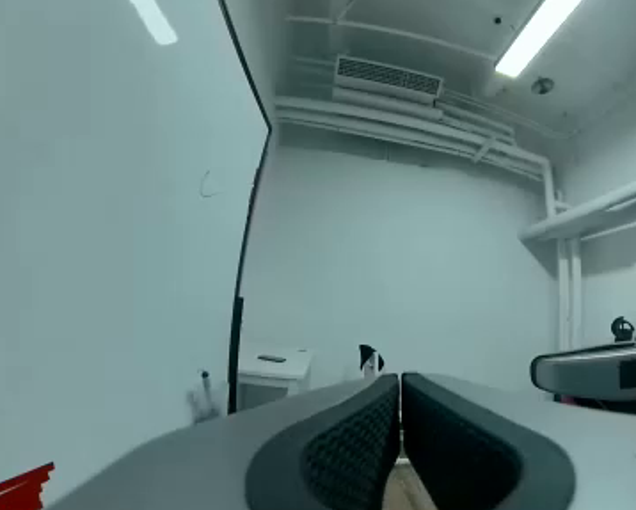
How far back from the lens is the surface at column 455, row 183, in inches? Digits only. 102.9
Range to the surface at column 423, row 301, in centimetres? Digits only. 237.1
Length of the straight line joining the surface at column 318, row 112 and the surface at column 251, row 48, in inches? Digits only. 37.7
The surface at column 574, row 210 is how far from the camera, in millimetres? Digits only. 1617
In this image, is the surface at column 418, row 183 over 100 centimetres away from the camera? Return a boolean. true
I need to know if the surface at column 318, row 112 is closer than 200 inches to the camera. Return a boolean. true
